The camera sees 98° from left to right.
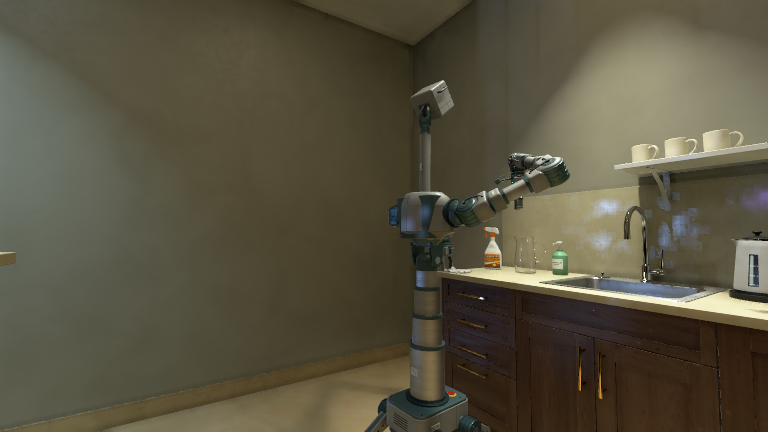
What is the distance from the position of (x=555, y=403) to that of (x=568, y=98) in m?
1.656

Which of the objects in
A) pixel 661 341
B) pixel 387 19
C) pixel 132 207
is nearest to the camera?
pixel 661 341

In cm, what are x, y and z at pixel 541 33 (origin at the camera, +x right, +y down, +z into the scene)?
(101.9, -118.1, 217.3)

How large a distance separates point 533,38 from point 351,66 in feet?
4.838

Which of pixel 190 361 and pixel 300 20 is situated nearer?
pixel 190 361

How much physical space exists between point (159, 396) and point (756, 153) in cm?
321.1

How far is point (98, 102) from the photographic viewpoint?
2.006 meters

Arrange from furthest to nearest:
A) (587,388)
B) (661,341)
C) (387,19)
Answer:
(387,19) → (587,388) → (661,341)

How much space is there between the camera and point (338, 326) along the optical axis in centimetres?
278.1

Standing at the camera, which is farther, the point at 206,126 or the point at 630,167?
the point at 206,126

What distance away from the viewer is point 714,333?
102.7 cm

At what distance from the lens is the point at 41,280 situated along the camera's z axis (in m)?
1.844

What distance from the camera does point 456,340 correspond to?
1946 millimetres

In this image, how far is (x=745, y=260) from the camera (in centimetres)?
117.9

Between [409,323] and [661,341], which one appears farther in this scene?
[409,323]

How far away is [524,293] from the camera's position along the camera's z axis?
157.6 centimetres

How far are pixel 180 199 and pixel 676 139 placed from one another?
8.941 feet

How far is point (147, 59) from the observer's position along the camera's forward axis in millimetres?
2147

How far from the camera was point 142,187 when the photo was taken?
2105mm

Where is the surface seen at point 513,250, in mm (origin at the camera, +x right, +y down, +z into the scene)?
(885, 236, 2295)

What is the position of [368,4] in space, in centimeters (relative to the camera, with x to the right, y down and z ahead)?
(-12.6, -172.2, 273.4)

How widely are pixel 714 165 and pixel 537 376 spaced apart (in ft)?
3.959

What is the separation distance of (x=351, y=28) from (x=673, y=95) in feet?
7.913
